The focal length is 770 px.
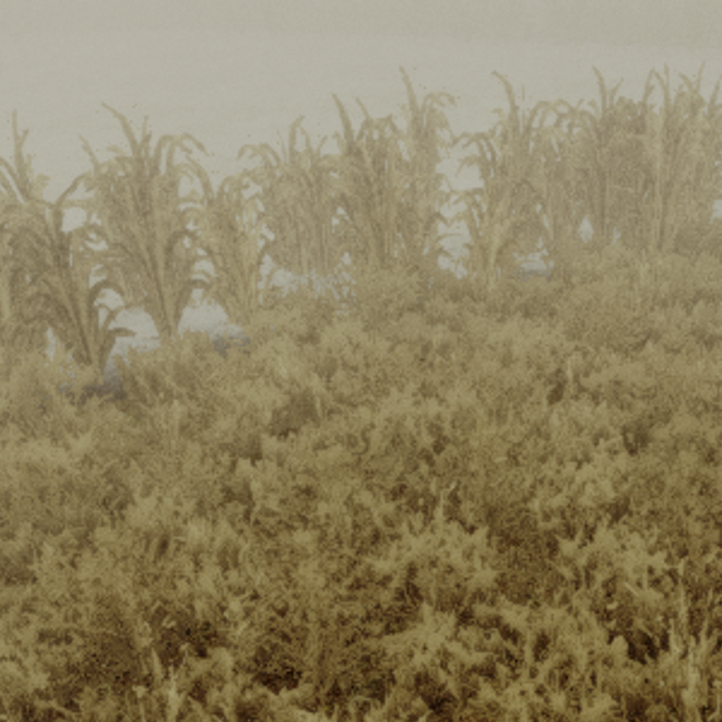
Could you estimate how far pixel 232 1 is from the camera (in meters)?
31.2

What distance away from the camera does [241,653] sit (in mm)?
3620

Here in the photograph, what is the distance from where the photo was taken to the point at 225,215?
261 inches

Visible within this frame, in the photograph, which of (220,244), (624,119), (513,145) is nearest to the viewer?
(220,244)

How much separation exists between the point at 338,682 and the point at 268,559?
0.70 metres

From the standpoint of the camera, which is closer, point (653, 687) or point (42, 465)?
point (653, 687)

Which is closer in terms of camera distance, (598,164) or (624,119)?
(624,119)

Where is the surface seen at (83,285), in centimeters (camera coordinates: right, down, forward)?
(-205, -59, 645)

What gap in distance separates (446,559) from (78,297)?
13.2ft

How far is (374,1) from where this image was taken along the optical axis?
94.6 ft

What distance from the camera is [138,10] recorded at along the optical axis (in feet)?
113

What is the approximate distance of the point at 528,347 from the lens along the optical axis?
18.9ft

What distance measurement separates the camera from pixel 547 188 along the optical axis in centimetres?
837

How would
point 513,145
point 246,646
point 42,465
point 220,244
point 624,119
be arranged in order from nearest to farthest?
point 246,646, point 42,465, point 220,244, point 624,119, point 513,145

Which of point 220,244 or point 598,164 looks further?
point 598,164

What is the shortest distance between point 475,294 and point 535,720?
434 cm

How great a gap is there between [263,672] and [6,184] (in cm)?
474

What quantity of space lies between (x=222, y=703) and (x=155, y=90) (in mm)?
21424

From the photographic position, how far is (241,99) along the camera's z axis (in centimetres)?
2076

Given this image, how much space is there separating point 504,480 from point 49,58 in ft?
91.0

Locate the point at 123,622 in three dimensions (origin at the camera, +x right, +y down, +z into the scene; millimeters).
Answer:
(-1067, 1229, 3916)

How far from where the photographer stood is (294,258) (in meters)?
8.44
